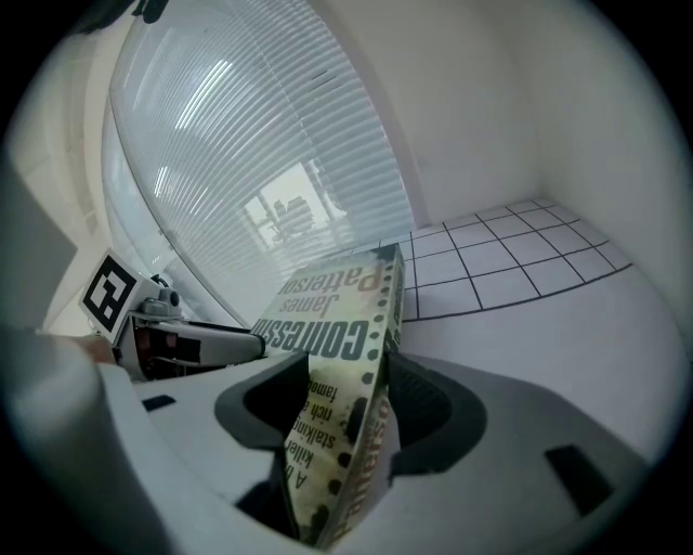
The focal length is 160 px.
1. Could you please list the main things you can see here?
Book, gripper jaws, white blinds, black-and-white marker, grid-lined surface
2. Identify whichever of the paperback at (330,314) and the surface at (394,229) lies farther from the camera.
The surface at (394,229)
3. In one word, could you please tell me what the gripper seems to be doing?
Grasping
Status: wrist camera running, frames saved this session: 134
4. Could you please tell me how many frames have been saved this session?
134 frames
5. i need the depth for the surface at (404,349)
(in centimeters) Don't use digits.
Fifteen centimetres
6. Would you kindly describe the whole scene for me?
Seen through a round wide-angle lens, a gripper with dark fingertips holds a James Patterson book over a white surface. Part of the surface is marked with a black grid, and white blinds rise behind it. On the left there is a device with a square black-and-white marker on it.
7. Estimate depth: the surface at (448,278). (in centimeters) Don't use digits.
Nineteen centimetres
